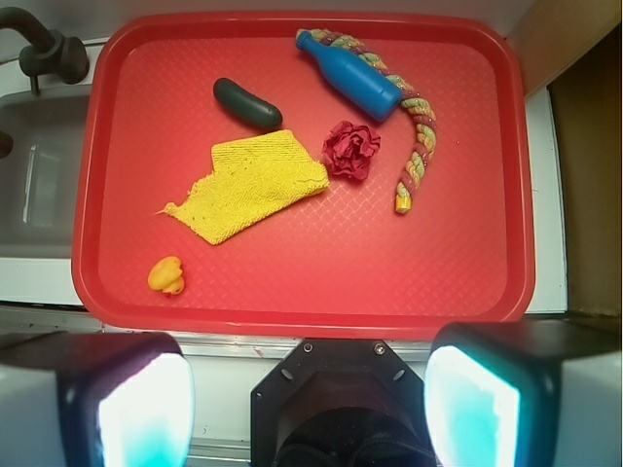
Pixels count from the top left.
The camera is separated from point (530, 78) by 30.6 cm.
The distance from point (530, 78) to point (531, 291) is 21.6 cm.
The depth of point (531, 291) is 28.2 cm.
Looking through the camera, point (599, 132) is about 26.4 cm away.
